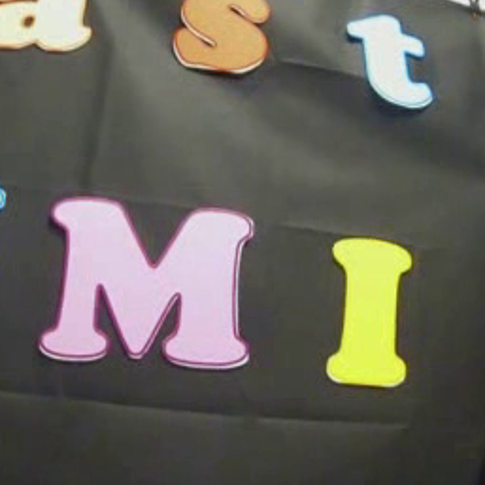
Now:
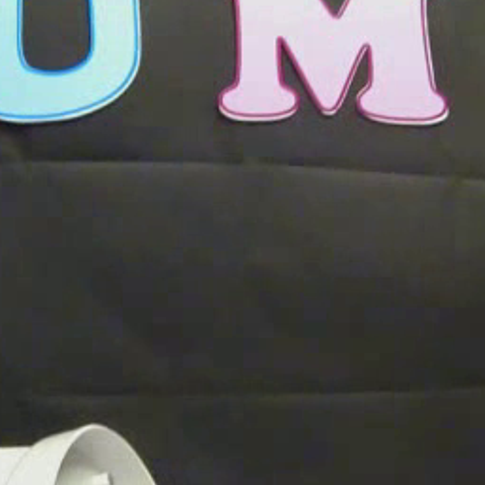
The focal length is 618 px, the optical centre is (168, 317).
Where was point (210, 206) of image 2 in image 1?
[18, 425]
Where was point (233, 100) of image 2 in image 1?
[51, 341]
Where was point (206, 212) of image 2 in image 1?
[15, 430]
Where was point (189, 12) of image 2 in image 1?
[26, 255]
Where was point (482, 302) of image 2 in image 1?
out of view
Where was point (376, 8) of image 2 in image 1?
[192, 258]
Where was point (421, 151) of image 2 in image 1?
[219, 393]
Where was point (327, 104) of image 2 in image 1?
[135, 349]
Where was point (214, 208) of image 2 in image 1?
[22, 427]
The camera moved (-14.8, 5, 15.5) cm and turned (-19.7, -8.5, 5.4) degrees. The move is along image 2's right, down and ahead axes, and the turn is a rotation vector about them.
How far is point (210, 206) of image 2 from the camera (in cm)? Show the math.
In image 1: (18, 425)
Lens distortion: too large to triangulate
Depth by eye ≈ 84.6 cm
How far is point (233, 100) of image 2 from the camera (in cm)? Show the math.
In image 1: (51, 341)
Lens distortion: too large to triangulate
Depth by eye ≈ 81.4 cm
